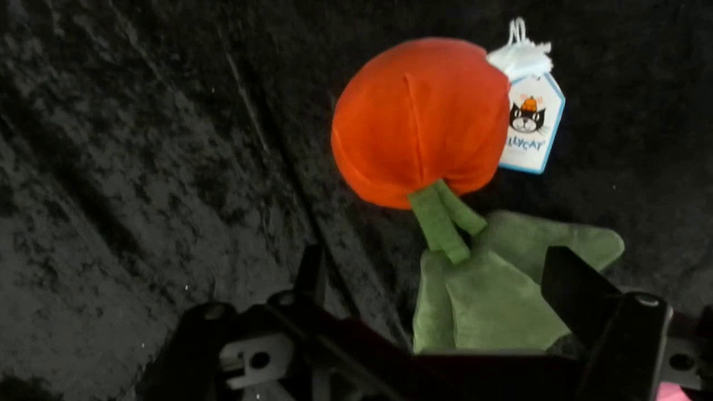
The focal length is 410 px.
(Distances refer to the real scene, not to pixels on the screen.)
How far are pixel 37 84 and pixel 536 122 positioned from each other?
30.4cm

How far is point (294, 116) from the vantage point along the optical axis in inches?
9.34

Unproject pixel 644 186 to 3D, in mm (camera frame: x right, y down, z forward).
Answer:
(150, -8, 214)

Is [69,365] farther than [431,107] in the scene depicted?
Yes

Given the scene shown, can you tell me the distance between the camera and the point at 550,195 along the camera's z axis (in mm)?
223

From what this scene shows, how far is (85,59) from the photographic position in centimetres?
25.1

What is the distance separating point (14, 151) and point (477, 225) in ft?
0.99

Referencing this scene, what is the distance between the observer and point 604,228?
0.21m

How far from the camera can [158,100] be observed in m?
0.25

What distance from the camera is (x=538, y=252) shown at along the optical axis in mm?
206

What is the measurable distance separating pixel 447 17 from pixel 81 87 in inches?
8.85

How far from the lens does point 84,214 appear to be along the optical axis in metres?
0.28

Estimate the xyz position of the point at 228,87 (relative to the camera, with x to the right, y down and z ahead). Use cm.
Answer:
(-7.6, -6.8, 24.0)

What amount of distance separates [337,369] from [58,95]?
0.899 ft

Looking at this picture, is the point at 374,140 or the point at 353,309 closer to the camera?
the point at 374,140

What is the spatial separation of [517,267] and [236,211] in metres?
0.17

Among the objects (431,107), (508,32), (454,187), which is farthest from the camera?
(508,32)

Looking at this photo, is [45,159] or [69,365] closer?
[45,159]

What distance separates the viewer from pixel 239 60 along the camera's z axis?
23.5 centimetres

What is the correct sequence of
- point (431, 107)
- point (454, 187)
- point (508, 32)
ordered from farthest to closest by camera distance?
point (508, 32) → point (454, 187) → point (431, 107)

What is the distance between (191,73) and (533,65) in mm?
187

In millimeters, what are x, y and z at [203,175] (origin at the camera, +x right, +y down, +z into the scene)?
(-96, -17, 254)

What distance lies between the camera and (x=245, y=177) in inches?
9.82
